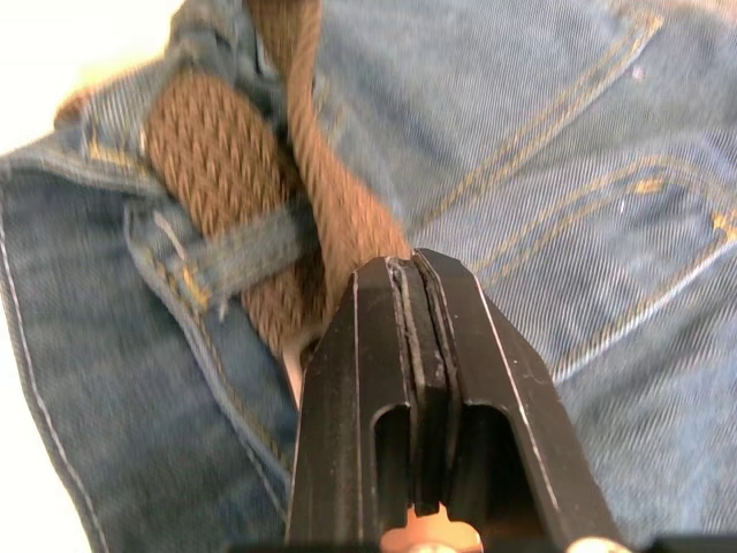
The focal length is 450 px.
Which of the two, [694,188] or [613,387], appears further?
[694,188]

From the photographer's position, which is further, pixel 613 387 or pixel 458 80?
pixel 458 80

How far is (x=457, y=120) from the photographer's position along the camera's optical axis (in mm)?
181

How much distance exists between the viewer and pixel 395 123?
0.179 m

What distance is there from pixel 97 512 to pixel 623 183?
0.622ft

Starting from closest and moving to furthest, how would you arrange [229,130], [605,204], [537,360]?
[537,360], [229,130], [605,204]

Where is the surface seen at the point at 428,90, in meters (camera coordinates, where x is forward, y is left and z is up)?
(0.187, -0.023, 0.074)

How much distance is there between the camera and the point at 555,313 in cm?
14.0

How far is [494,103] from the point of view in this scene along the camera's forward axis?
18.7 centimetres

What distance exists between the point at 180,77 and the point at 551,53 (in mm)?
162

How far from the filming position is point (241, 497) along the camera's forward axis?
0.380 ft

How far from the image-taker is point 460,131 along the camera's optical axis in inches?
7.02

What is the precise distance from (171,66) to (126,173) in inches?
1.15

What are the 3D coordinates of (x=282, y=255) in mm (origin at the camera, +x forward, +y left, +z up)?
(116, 22, 4)

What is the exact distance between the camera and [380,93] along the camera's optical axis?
0.185m

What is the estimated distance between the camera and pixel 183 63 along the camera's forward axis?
0.381ft

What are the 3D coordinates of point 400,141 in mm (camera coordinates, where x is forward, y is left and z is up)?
(175, -11, 49)

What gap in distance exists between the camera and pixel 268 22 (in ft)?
0.405

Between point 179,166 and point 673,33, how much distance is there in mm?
227

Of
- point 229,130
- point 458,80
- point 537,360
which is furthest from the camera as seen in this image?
point 458,80

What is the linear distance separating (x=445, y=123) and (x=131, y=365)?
0.452 ft

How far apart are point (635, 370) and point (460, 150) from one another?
0.314 ft

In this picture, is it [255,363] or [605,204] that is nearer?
[255,363]
